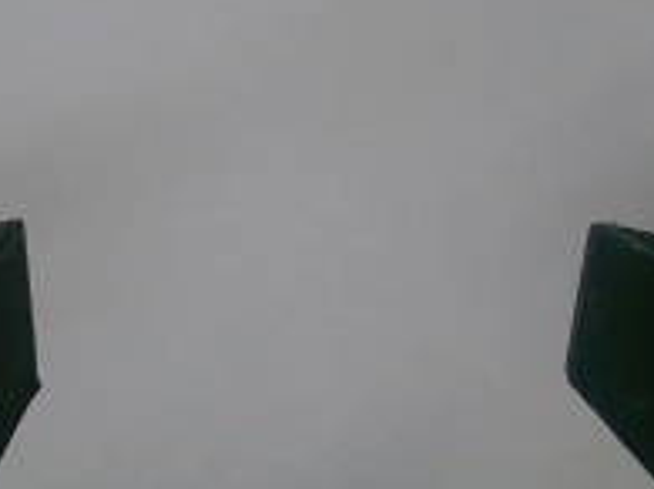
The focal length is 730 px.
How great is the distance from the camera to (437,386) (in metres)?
0.278

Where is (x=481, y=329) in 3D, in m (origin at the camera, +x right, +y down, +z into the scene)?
(0.060, 0.034, 0.299)

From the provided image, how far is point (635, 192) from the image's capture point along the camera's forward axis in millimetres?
378

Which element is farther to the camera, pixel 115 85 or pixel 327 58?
pixel 327 58

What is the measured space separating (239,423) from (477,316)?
11.3 centimetres

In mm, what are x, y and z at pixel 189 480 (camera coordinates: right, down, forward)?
(-43, 74, 222)

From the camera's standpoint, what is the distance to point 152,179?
0.849 feet

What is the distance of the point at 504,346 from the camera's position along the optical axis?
0.301 metres

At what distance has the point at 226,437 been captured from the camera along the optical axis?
0.233m

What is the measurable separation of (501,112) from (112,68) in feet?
0.607

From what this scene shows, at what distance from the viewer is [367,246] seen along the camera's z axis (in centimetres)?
29.0

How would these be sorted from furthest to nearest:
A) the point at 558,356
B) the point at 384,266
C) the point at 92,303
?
the point at 558,356 → the point at 384,266 → the point at 92,303

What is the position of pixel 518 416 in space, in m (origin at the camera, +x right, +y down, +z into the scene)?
(0.072, 0.066, 0.290)

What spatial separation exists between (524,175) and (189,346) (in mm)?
185

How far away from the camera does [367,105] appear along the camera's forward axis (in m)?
0.321

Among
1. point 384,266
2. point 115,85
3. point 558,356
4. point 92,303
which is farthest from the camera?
point 558,356

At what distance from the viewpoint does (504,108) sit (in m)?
0.360

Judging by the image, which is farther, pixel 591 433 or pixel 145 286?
pixel 591 433

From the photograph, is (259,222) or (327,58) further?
(327,58)

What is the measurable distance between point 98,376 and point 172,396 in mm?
25

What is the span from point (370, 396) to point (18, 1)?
197 mm

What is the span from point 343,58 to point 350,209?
0.076m

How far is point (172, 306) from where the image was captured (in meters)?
0.243
